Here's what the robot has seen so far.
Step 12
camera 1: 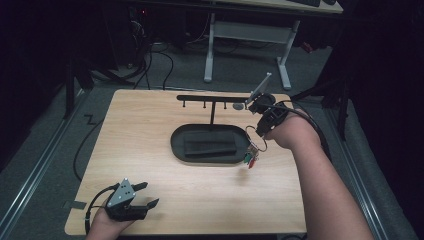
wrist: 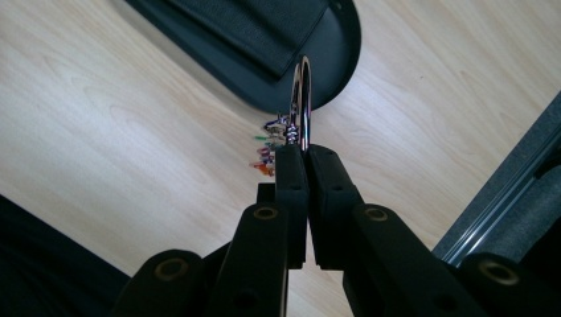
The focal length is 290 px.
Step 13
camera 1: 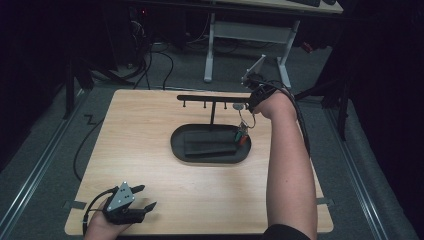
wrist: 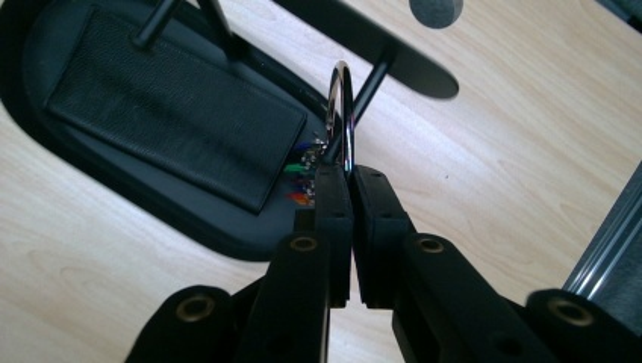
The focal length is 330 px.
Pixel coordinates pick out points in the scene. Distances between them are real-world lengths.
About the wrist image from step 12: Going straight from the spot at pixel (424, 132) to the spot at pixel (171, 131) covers 294 mm.
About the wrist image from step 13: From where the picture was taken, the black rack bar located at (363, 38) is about 106 mm away.
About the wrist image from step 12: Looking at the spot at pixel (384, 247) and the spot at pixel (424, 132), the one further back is the spot at pixel (424, 132).
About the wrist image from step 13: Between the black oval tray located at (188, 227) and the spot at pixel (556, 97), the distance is 359 mm.
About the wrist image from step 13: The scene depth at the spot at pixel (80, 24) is 272 mm.
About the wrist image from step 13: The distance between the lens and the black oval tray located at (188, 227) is 287 mm.
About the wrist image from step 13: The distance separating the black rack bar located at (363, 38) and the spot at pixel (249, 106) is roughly 194 mm.
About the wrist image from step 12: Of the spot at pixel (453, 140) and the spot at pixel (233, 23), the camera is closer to the spot at pixel (233, 23).
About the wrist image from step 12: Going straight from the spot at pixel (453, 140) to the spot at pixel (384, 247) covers 353 mm.
